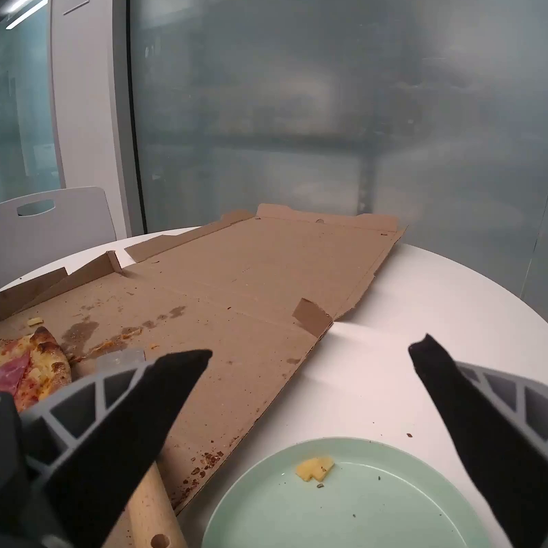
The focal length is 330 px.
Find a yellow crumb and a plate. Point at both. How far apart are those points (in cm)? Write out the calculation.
Yellow crumb: at (315, 467), depth ≈ 25.0 cm
Plate: at (349, 542), depth ≈ 20.1 cm
Offset in the image plane ≈ 3.7 cm
Depth offset = 25.0 − 20.1 = 4.9 cm
Straight-line distance = √(offset in the image plane² + depth offset²) = √(3.7² + 4.9²) = 6.1 cm
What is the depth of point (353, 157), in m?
0.887
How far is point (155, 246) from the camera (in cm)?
67.5
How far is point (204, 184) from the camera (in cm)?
116.4
